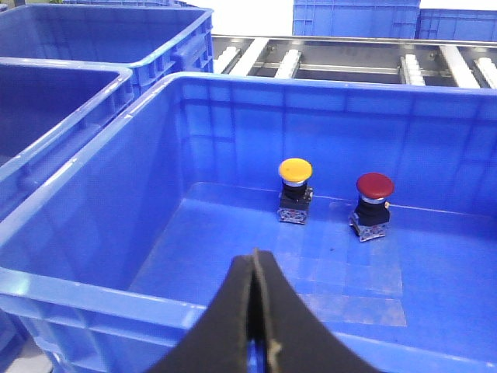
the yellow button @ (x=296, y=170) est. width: 3.6 cm
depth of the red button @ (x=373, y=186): 39.7 cm
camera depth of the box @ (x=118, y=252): 36.2 cm
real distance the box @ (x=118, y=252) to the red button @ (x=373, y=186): 26.3 cm
